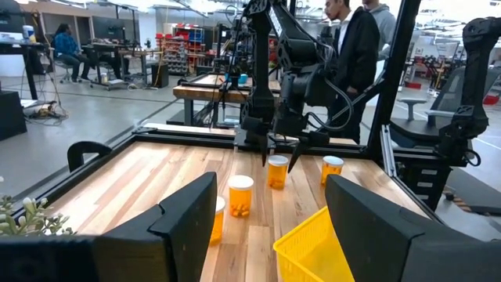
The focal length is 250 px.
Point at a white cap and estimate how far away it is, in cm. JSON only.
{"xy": [240, 182], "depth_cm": 45.0}
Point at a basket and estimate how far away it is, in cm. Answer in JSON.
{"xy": [311, 261], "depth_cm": 37.1}
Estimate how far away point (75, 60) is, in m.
4.396
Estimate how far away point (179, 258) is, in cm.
6.5
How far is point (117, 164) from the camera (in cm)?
62.2
